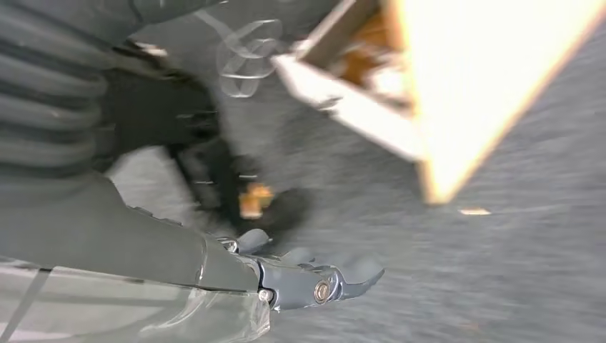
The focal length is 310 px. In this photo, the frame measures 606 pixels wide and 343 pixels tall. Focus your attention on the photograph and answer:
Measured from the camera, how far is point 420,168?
64.8cm

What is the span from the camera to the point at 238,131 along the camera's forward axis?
2.876 feet

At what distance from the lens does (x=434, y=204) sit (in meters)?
0.610
